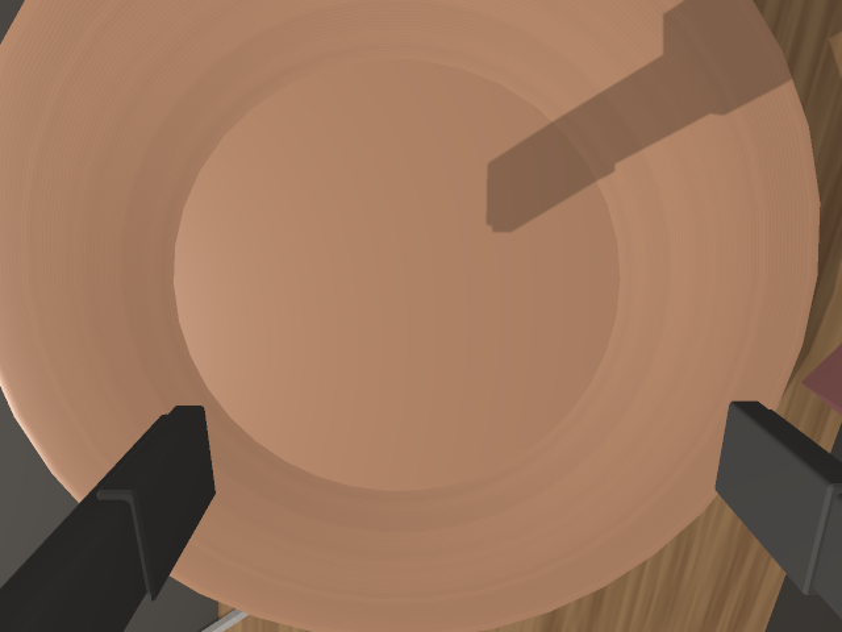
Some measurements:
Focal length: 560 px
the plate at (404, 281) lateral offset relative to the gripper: left: 0.6 inches
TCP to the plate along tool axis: 2.9 inches
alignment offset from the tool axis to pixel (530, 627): right: 1.4 inches and down: 5.1 inches
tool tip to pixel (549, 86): 4.3 inches
